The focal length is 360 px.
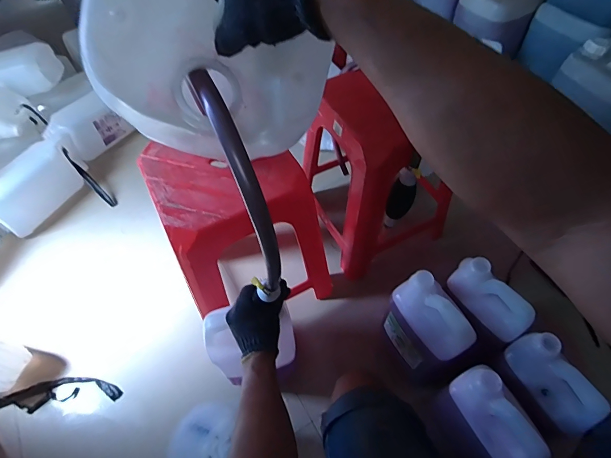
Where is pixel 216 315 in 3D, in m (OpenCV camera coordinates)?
(-0.171, 0.168, 0.714)

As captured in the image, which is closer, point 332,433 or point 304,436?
point 332,433

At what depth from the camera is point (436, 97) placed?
237 mm

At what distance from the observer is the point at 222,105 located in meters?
0.33

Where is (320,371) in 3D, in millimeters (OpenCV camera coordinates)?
(43, 384, 979)

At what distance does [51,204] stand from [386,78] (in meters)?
1.34

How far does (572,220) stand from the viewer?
0.713 feet

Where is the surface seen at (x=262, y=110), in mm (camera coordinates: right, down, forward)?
(-42, -119, 367)

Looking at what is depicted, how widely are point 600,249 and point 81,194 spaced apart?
4.894ft

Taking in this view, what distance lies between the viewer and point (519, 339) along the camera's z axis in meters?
0.70

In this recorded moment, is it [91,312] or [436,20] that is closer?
[436,20]

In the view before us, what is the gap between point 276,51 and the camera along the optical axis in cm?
33.5

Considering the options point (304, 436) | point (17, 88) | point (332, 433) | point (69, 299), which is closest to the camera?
point (332, 433)

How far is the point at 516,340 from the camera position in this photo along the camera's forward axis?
0.70m

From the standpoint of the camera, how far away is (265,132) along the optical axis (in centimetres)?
37.5

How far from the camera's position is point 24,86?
1.27m

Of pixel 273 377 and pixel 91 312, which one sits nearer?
pixel 273 377

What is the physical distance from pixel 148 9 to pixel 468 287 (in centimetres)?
73.2

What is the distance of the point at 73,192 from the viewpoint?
1298mm

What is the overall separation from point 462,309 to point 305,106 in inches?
23.80

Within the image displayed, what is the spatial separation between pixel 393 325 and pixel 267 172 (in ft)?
1.51

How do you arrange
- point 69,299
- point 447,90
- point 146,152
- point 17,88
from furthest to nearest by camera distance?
1. point 17,88
2. point 69,299
3. point 146,152
4. point 447,90

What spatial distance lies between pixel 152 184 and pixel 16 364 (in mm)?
674
